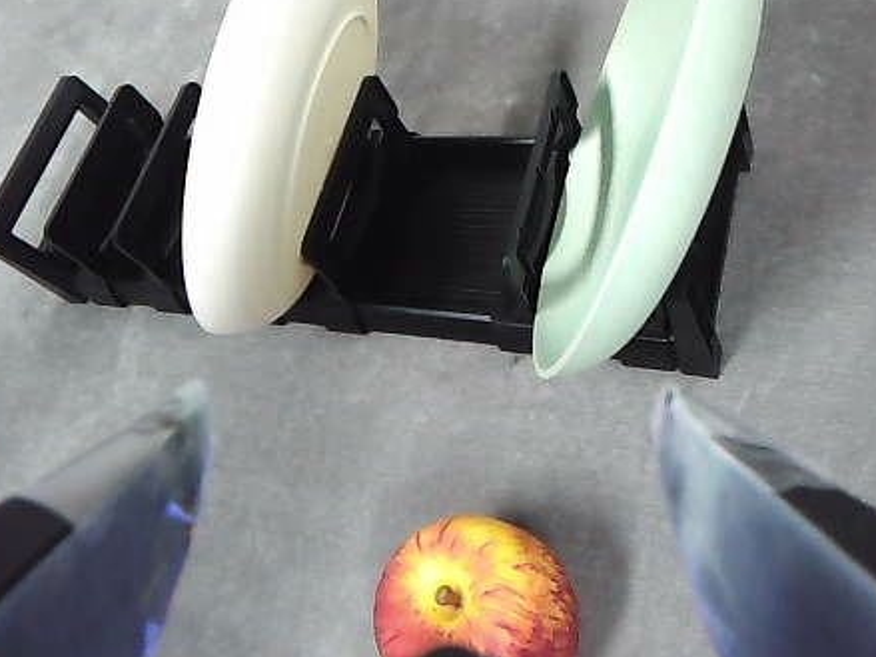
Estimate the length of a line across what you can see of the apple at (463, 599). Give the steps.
Actual size ~ 7.5 cm
Endpoints: (379, 577), (578, 630)
Size in the image = sqrt((578 - 379)**2 + (630 - 577)**2) = 206 px
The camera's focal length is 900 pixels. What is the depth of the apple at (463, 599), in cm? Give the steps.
Depth = focal length * actual size / size in the image = 900 * 7.5 / 206 = 32.8 cm
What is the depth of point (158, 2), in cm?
69.9
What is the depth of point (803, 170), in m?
0.420
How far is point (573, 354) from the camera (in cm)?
30.1
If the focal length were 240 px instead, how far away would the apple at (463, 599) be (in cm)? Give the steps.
Depth = focal length * actual size / size in the image = 240 * 7.5 / 206 = 8.7 cm
